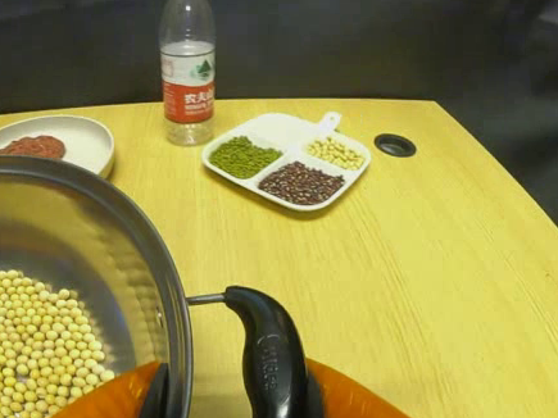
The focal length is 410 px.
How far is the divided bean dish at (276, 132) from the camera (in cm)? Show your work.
Real size ≈ 18.6 cm
Opposite edges: (203, 162), (368, 162)
Apparent size = 368 - 203 = 165 px
Depth = focal length * real size / apparent size = 410 * 18.6 / 165 = 46.2 cm
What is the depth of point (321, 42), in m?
0.552
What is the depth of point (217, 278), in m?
0.331
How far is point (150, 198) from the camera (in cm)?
42.1
